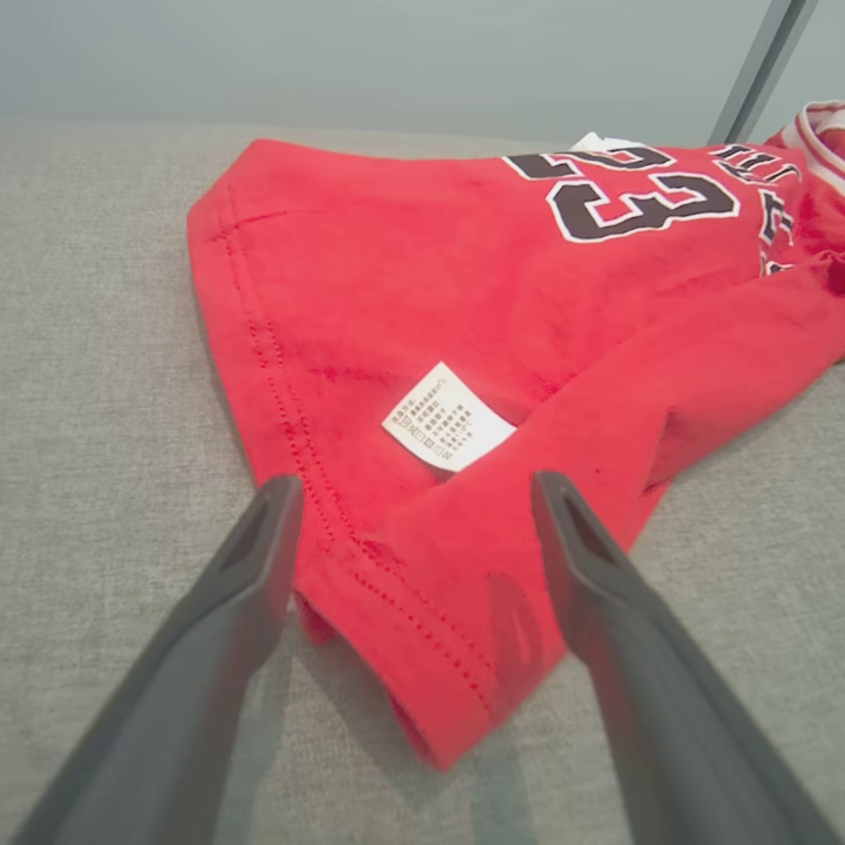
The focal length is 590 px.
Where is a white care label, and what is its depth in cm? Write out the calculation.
Position in the image: (446, 416)
Opposite edges: (418, 458), (476, 395)
Size in pixels = sqrt((476 - 418)^2 + (458 - 395)^2) = 86 px
Actual size ≈ 2.5 cm
Depth = focal length * actual size / size in pixels = 590 * 2.5 / 86 = 17.2 cm
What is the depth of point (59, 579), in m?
0.130
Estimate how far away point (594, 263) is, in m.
0.216
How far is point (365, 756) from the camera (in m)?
0.119
